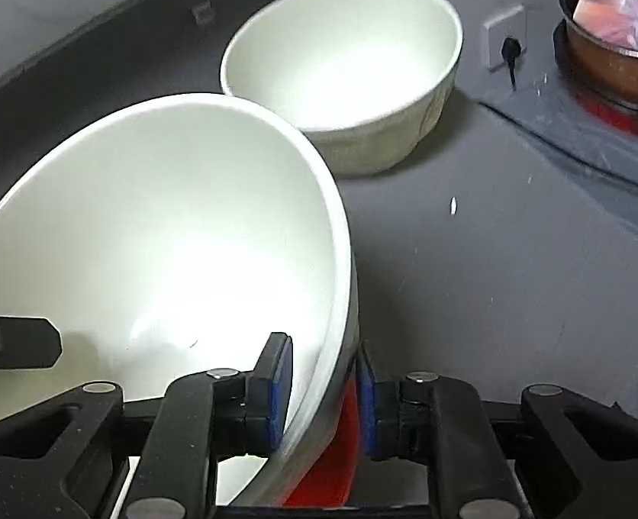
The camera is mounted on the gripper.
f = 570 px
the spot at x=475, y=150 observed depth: 13.4 inches
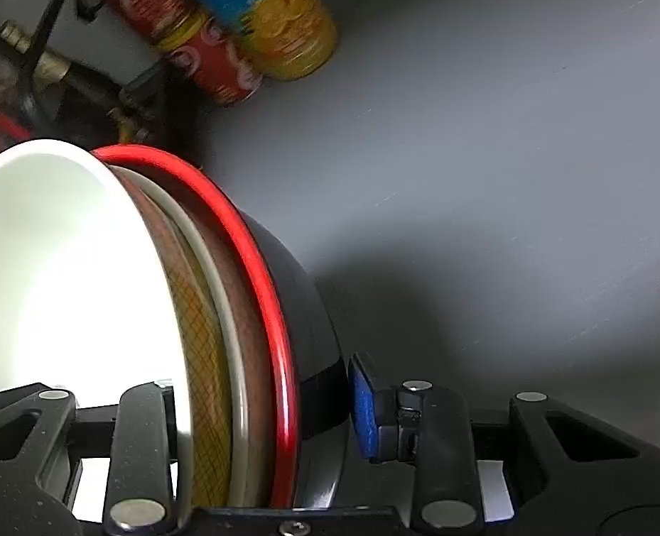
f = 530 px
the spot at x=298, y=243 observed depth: 14.4 inches
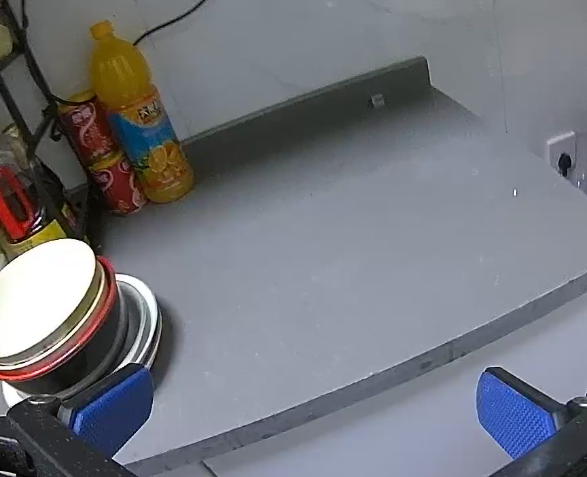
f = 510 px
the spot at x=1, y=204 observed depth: 21.2 inches
